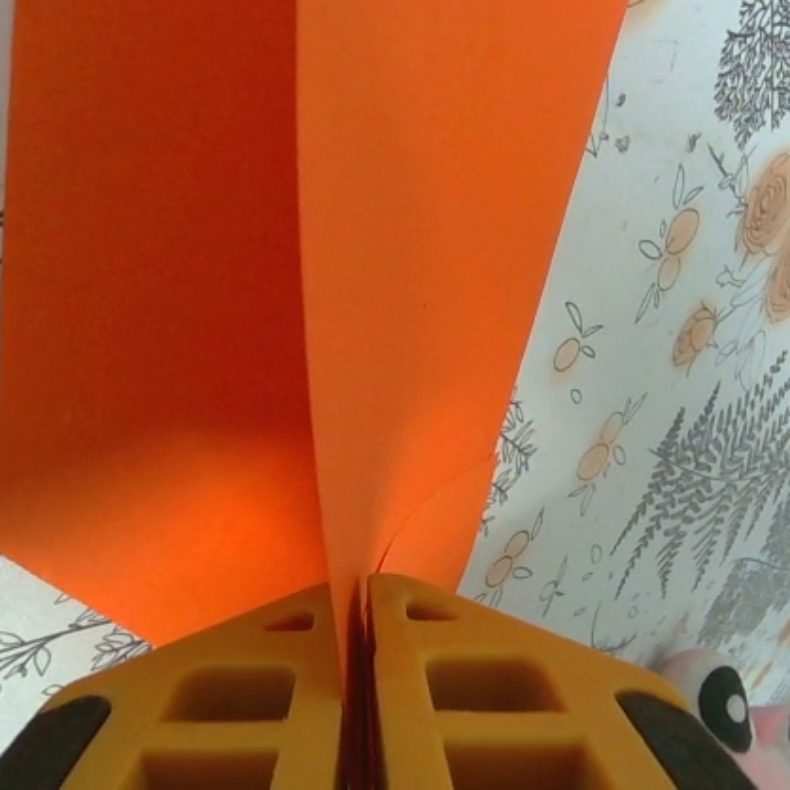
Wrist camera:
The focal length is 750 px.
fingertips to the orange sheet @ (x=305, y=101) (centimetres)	6
